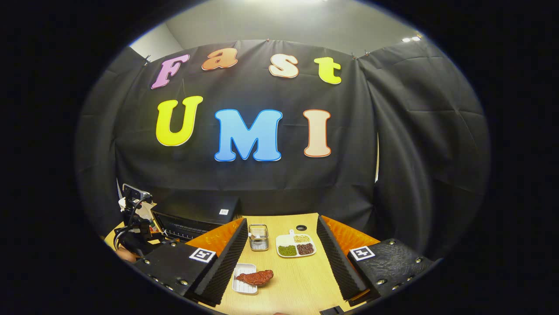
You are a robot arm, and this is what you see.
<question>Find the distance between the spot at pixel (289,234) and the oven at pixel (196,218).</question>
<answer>Roughly 40.4 cm</answer>
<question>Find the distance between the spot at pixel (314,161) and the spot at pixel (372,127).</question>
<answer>Roughly 44.0 cm</answer>
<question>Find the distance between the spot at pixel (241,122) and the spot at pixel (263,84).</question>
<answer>Roughly 27.3 cm</answer>
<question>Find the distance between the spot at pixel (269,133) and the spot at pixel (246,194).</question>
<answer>Roughly 37.9 cm</answer>
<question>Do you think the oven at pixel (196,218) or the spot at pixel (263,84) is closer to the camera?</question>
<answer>The oven at pixel (196,218)</answer>
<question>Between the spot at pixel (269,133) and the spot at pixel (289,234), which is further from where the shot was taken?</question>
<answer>The spot at pixel (269,133)</answer>
